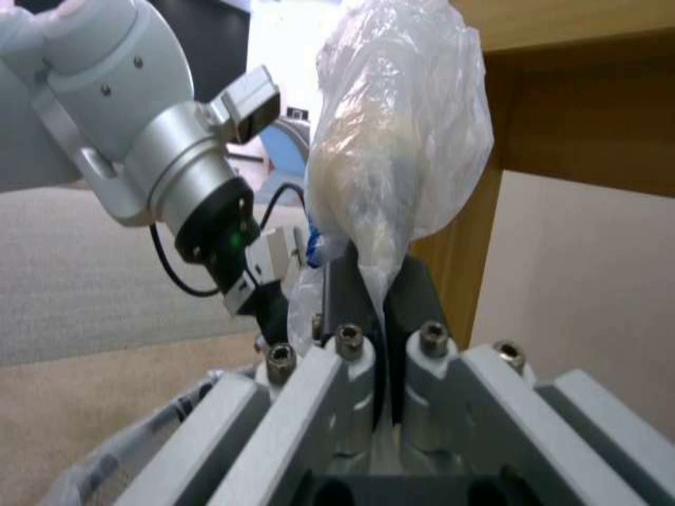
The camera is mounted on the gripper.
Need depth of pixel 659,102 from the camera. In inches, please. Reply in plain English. The depth of pixel 659,102 is 26.5 inches.
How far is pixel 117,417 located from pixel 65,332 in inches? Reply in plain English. The direct distance between pixel 117,417 and pixel 65,332 works out to 18.4 inches.
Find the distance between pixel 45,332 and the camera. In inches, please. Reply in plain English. The distance from the camera to pixel 45,332 is 41.5 inches.
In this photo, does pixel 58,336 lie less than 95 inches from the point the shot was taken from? yes
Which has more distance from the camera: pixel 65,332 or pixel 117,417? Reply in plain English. Looking at pixel 117,417 and pixel 65,332, the one further back is pixel 65,332.
